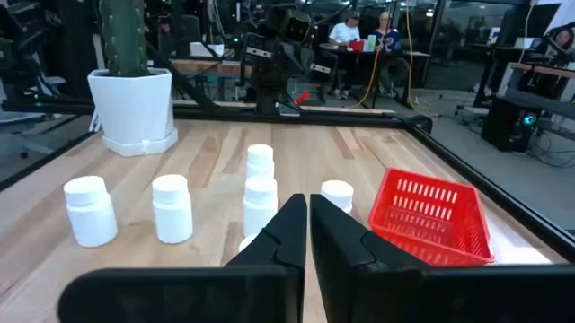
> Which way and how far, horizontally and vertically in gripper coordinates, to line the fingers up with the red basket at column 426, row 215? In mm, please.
Move 180 mm right and 156 mm down.
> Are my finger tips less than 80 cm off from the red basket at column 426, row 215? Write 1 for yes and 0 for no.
1
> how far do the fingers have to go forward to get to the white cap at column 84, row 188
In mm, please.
Still 169 mm.
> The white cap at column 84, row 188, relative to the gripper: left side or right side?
Left for the white cap at column 84, row 188.
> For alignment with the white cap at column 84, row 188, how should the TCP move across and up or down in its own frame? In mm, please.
Move 215 mm left and 76 mm down.
